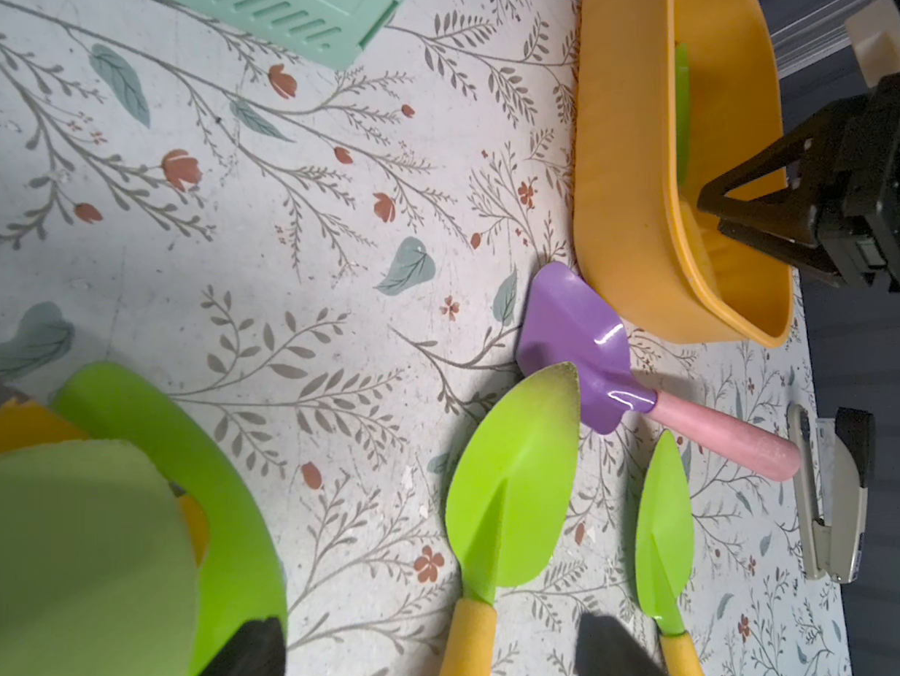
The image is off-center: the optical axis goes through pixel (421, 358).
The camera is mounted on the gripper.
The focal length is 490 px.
### If the gripper's fingertips are the origin and the axes are the camera's (x right, y down, z forward), what are the purple shovel's coordinates in metres?
(0.081, -0.070, 0.169)

